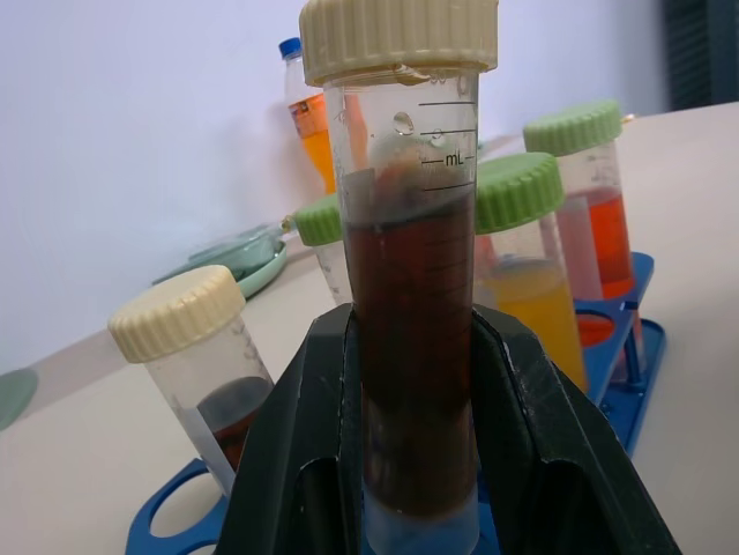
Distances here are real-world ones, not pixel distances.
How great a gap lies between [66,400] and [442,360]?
461 mm

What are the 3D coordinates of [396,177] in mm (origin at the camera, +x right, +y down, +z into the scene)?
(4, -17, 75)

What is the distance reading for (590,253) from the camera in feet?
0.612

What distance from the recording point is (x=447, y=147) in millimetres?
74

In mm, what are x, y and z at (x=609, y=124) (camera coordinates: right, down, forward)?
(88, -58, 168)

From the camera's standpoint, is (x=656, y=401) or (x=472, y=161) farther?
(x=656, y=401)

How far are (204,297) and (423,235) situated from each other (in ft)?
0.241

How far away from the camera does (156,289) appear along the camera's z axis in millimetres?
144

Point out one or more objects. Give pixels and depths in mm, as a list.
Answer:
- brown tube (413,348): 83 mm

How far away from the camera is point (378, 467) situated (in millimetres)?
95

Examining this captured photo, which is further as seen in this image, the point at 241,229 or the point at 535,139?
the point at 241,229

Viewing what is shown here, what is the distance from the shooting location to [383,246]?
79 millimetres

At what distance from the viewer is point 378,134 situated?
7.4cm

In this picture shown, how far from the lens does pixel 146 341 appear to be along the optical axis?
12.6 centimetres

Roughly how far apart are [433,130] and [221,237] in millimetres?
645

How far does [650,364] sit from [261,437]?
20.0cm

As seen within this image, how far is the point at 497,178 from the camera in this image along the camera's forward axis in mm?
128
